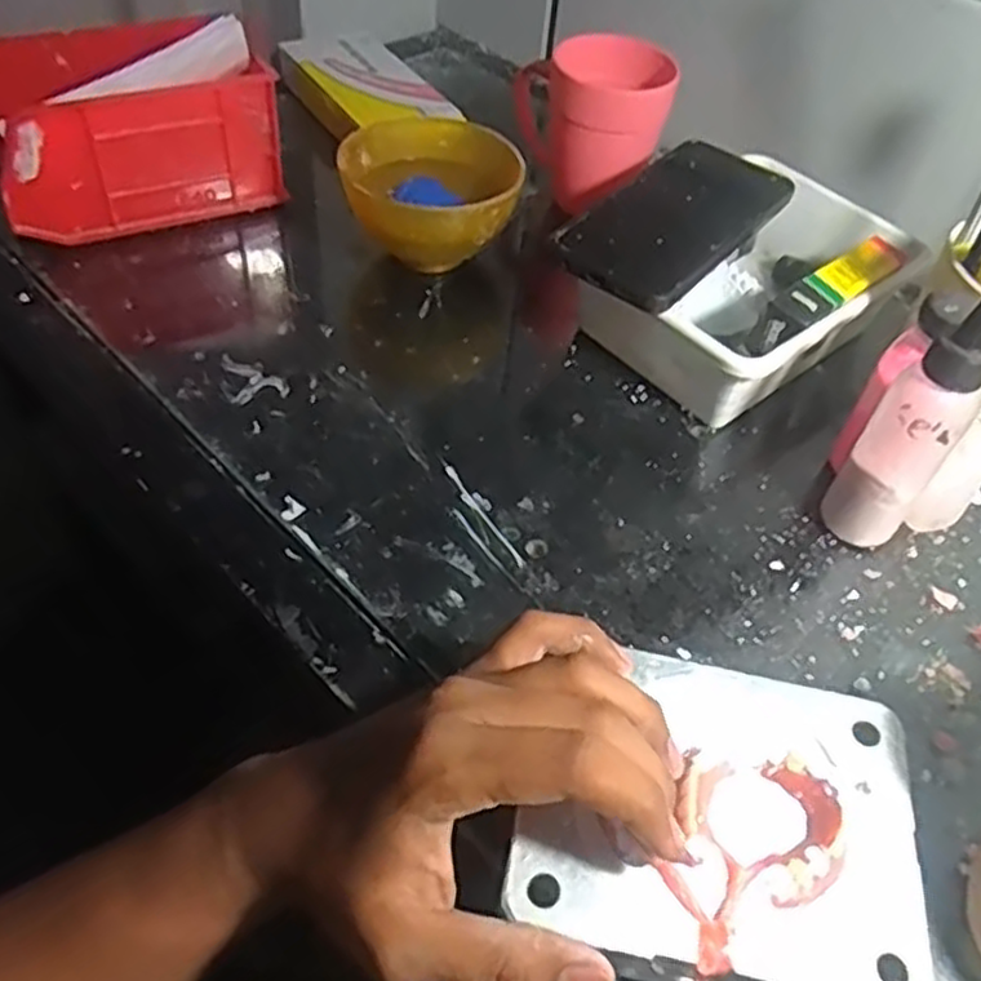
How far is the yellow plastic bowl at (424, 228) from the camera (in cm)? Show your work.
Endpoints: (338, 175), (525, 175)
Actual span ≈ 11.9 cm
Apparent span = 525 - 338 = 187 px
Focal length ≈ 870 px
Depth = focal length × actual span / apparent span = 870 × 11.9 / 187 = 55.4 cm
